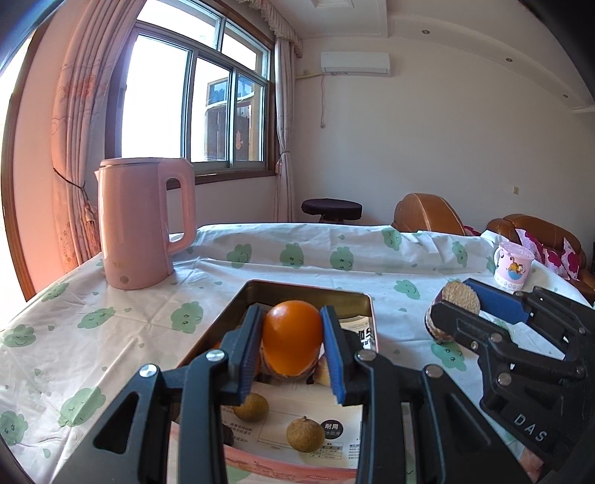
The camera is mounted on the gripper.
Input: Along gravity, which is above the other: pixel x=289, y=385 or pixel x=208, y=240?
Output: Pixel x=208, y=240 is higher.
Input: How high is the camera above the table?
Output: The camera is at 17.8 centimetres.
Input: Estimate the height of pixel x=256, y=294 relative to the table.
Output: Its height is 2.3 centimetres.
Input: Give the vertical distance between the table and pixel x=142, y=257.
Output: It's 4.9 centimetres up.
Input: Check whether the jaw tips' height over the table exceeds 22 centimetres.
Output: No.
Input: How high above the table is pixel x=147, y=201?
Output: Its height is 13.6 centimetres.
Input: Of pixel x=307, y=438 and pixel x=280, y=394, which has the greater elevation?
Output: Pixel x=307, y=438 is higher.
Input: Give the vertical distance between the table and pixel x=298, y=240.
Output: It's 4.0 centimetres up.
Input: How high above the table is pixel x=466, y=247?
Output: It's 4.6 centimetres up.
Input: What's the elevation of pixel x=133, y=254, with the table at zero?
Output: It's 5.6 centimetres up.
